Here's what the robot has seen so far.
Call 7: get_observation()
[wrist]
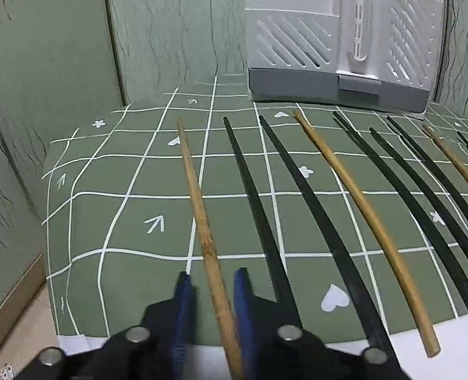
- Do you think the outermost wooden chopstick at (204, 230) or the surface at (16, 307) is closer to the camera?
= outermost wooden chopstick at (204, 230)
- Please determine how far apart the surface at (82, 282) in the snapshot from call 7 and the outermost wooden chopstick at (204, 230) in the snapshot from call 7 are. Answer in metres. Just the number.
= 0.078
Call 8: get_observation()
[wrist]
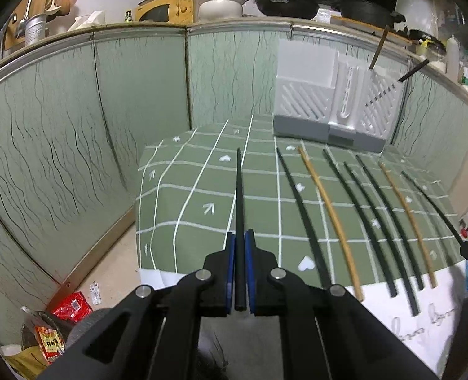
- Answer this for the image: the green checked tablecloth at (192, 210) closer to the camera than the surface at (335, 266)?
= no
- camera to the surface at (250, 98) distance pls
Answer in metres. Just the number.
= 0.703
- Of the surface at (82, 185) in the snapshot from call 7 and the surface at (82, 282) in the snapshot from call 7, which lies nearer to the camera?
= surface at (82, 282) in the snapshot from call 7
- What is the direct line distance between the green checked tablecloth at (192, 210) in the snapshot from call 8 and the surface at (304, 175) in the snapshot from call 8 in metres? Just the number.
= 0.151
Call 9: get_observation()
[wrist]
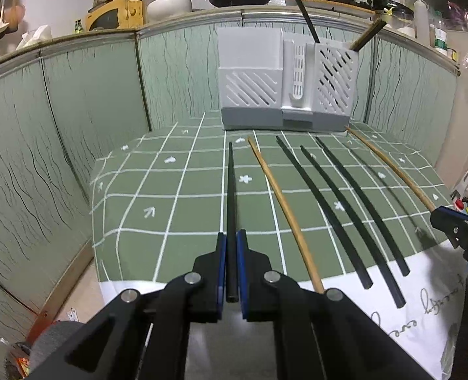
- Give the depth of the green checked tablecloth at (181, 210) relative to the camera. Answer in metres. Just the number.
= 0.192
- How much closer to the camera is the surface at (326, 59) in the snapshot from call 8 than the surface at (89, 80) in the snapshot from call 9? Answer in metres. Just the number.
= 0.235
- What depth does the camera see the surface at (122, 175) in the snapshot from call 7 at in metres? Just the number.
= 0.200
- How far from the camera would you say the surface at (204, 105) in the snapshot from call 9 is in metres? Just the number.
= 0.738
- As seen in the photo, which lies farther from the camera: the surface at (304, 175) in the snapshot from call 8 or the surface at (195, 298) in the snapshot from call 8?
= surface at (304, 175) in the snapshot from call 8
